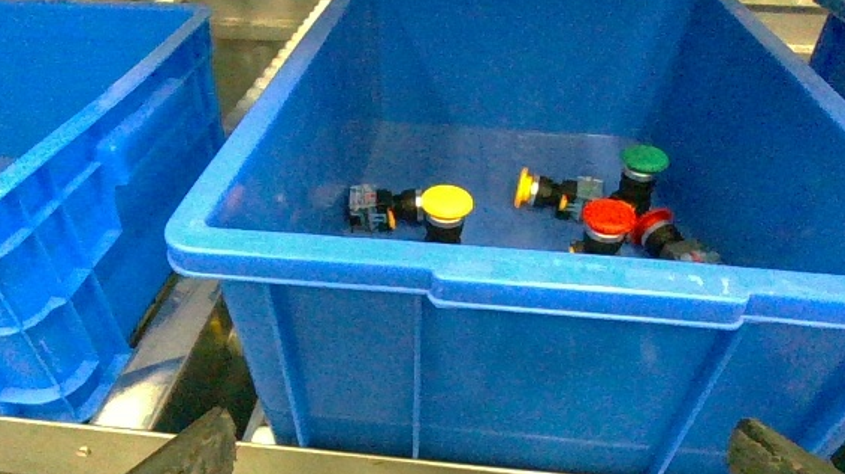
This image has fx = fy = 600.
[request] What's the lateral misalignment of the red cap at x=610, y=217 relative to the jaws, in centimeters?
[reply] 14.8 centimeters right
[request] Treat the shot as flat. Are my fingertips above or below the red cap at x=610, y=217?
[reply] Below
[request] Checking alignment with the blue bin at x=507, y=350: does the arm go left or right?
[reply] Right
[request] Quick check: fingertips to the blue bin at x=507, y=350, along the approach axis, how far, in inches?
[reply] 5.8 inches
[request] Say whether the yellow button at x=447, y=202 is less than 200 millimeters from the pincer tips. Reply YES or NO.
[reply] NO
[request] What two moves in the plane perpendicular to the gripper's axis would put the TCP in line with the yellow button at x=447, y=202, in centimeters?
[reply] 1.5 centimeters right, then 9.4 centimeters down
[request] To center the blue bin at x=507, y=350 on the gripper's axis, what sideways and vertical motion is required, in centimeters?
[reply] 3.2 centimeters right, then 8.7 centimeters down
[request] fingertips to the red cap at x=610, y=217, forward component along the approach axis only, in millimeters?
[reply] 373 millimeters
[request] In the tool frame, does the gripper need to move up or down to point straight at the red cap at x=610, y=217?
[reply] Down
